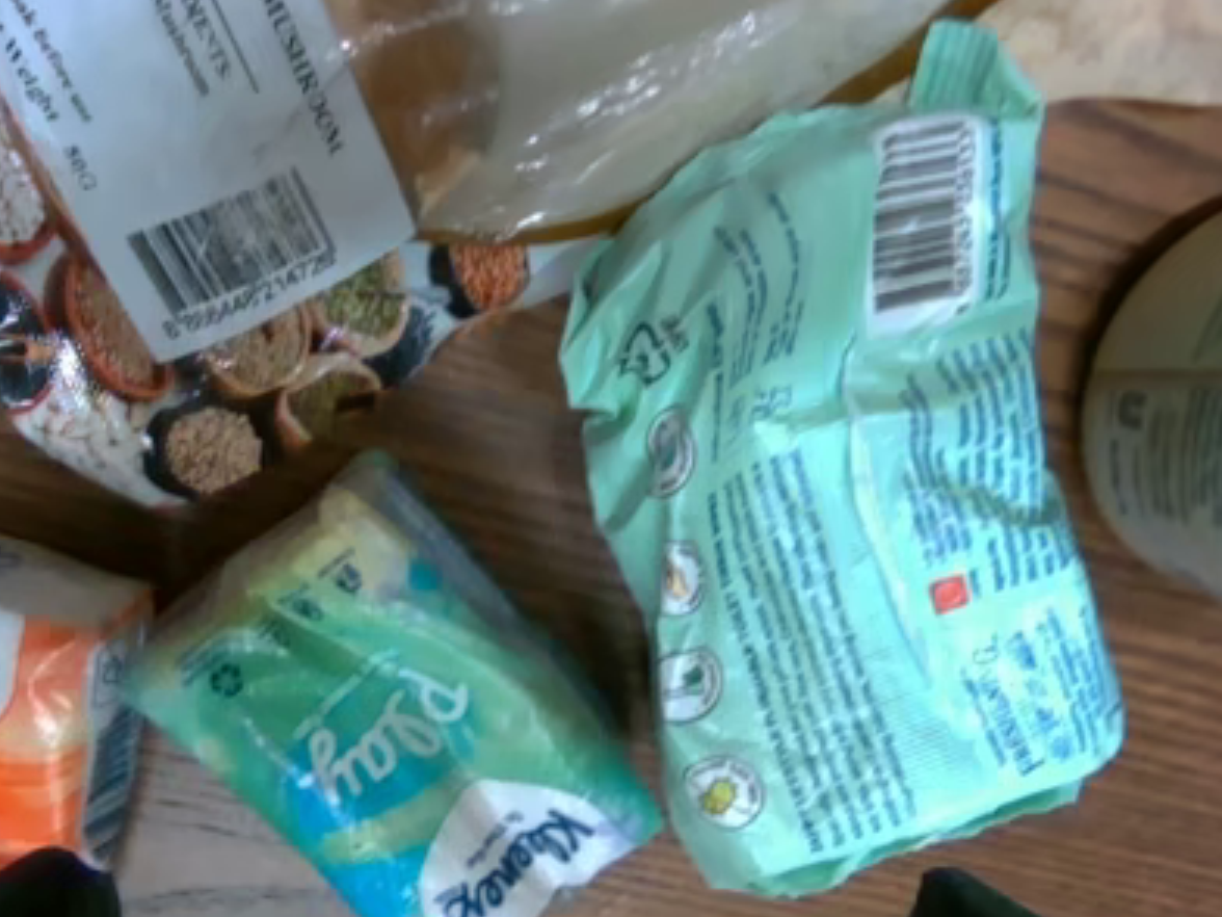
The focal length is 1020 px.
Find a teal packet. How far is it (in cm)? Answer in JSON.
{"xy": [805, 300], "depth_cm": 13.8}
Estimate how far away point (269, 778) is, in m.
0.152
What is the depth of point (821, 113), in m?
0.142
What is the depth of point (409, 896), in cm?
16.1
